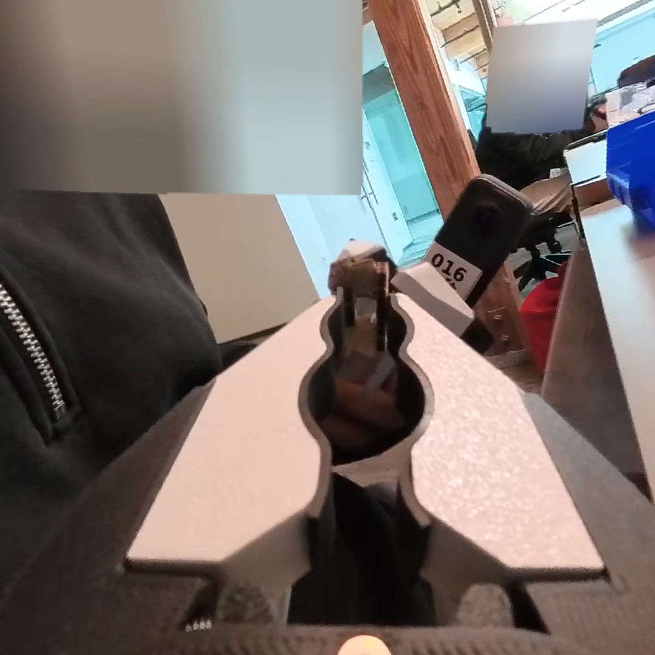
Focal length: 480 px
Of pixel (141, 341) and pixel (553, 164), the lower depth value goes to pixel (141, 341).
Of the wooden post at (408, 65) and pixel (253, 314), the lower depth value goes to the wooden post at (408, 65).
Of pixel (360, 415) and pixel (405, 58), the lower depth value goes to pixel (360, 415).
Pixel (110, 309) appears at a camera distance of 23.4 centimetres.
Pixel (104, 430) sits 20.9 centimetres from the camera.
